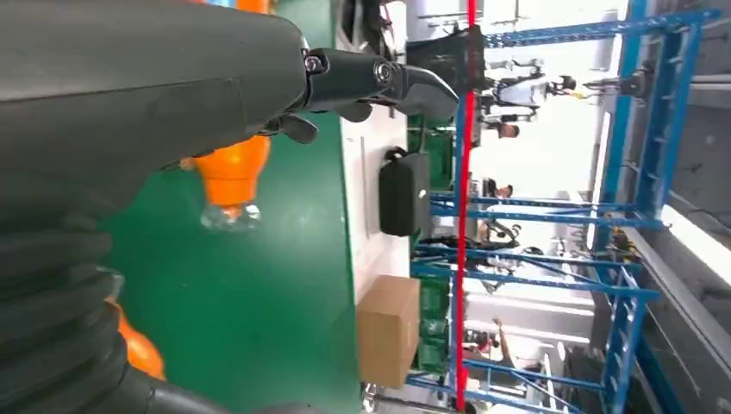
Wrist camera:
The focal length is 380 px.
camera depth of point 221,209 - 37.8 cm.
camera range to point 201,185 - 41.7 cm.
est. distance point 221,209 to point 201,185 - 6.0 cm.
